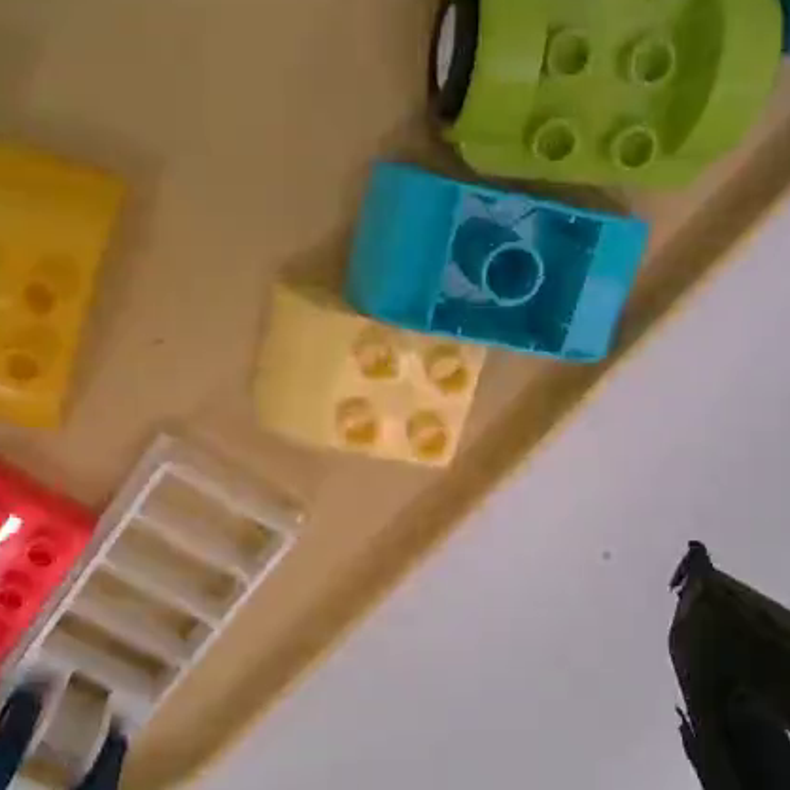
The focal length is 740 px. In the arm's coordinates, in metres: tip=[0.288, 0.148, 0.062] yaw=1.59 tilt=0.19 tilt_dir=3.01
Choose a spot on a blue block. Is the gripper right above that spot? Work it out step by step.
Blue block: pixel (494, 259)
Going straight down, the gripper lands at: (306, 411)
Gap right in the picture ≈ 0.040 m
Gap up in the picture ≈ 0.034 m
Picture right, in the arm's axes = (cos(yaw), sin(yaw)) = (cos(1.59), sin(1.59)) = (-0.019, 1.000)
Picture up, in the arm's axes = (-sin(yaw), cos(yaw)) = (-1.000, -0.019)
Move = gap right × picture right + gap up × picture up = 0.040 × (-0.019, 1.000) + 0.034 × (-1.000, -0.019) = (-0.035, 0.039) m
Target = tip + move = (0.288, 0.148) + (-0.035, 0.039) = (0.253, 0.187) m
Distance to move = √((-0.035)² + 0.039²) = 0.052 m
Lined up (within 0.02 m)? 0.052 ≥ 0.02, so no
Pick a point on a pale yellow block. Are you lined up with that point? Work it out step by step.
Pale yellow block: pixel (377, 378)
Going straight down, the gripper lands at: (306, 411)
Gap right in the picture ≈ 0.015 m
Gap up in the picture ≈ 0.008 m
Picture right, in the arm's axes = (cos(yaw), sin(yaw)) = (cos(1.59), sin(1.59)) = (-0.019, 1.000)
Picture up, in the arm's axes = (-sin(yaw), cos(yaw)) = (-1.000, -0.019)
Move = gap right × picture right + gap up × picture up = 0.015 × (-0.019, 1.000) + 0.008 × (-1.000, -0.019) = (-0.008, 0.015) m
Target = tip + move = (0.288, 0.148) + (-0.008, 0.015) = (0.280, 0.163) m
Distance to move = √((-0.008)² + 0.015²) = 0.017 m
Lined up (within 0.02 m)? 0.017 < 0.02, so yes
